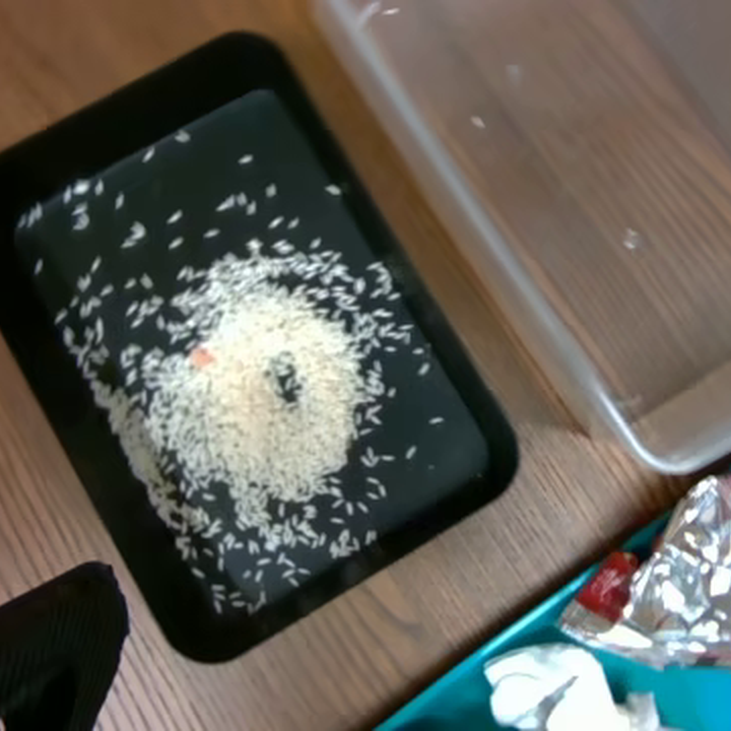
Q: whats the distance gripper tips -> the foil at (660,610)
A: 247 mm
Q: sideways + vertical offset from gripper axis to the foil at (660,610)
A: 104 mm to the right and 163 mm down
